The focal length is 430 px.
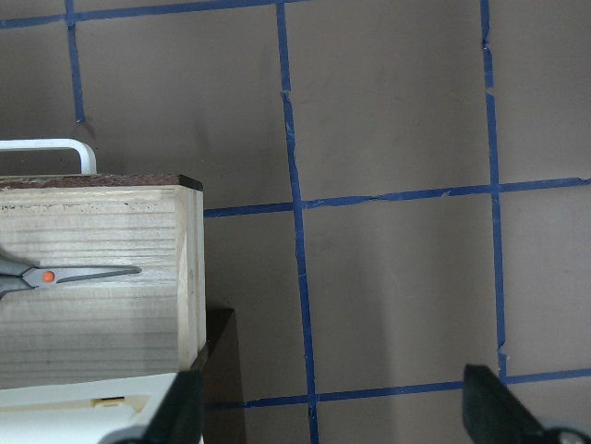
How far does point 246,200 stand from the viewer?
51.2 centimetres

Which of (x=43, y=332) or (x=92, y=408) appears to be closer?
(x=92, y=408)

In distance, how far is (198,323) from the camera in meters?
0.374

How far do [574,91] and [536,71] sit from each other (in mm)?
53

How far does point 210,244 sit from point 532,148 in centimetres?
40.2

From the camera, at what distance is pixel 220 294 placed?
20.47 inches

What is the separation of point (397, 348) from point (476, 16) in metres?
0.405

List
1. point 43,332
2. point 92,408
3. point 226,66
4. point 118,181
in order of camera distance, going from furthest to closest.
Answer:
point 226,66 > point 43,332 > point 118,181 > point 92,408

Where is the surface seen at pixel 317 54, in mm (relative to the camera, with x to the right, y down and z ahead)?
(23, -195, 500)

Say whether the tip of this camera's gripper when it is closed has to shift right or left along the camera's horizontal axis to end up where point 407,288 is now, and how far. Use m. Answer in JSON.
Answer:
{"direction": "right", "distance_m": 0.122}

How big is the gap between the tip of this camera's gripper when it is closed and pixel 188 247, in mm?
217

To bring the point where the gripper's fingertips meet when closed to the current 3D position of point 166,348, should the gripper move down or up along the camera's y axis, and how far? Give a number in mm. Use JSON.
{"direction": "down", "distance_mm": 58}

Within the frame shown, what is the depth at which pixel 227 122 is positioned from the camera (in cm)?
50.4

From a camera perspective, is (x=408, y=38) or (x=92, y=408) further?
(x=408, y=38)

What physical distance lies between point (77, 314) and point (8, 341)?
0.230 ft

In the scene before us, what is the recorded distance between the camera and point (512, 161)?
51.3 centimetres

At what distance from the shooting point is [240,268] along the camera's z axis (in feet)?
1.699

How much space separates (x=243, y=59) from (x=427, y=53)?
0.704ft

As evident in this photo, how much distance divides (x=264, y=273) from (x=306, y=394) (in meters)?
0.160

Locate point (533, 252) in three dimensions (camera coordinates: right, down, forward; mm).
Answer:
(287, 37, 522)

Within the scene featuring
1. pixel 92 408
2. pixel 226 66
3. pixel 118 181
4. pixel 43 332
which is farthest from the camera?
pixel 226 66

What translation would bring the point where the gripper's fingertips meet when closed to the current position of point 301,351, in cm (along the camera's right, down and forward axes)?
(-0.7, 10.1, 36.7)

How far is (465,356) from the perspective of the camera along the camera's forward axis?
0.531 metres

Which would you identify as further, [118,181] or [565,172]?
[565,172]

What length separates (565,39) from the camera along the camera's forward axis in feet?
1.650

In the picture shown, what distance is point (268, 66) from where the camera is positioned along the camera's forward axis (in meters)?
0.500

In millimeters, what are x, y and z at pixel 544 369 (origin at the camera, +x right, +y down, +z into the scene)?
(308, 184, 534)
